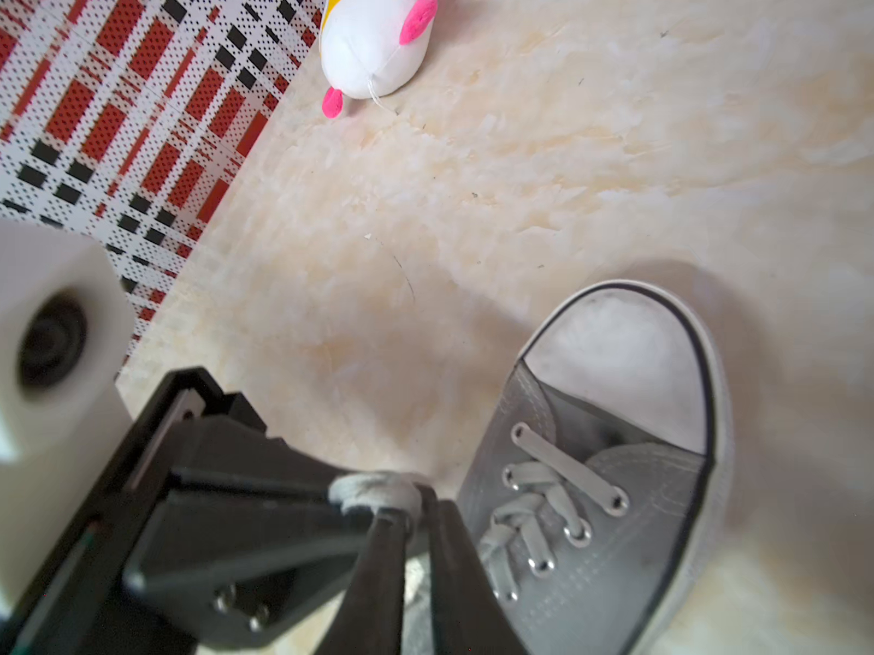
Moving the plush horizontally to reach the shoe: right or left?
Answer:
right
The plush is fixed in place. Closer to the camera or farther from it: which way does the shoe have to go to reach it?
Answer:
farther
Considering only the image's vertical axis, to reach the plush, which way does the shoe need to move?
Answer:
up
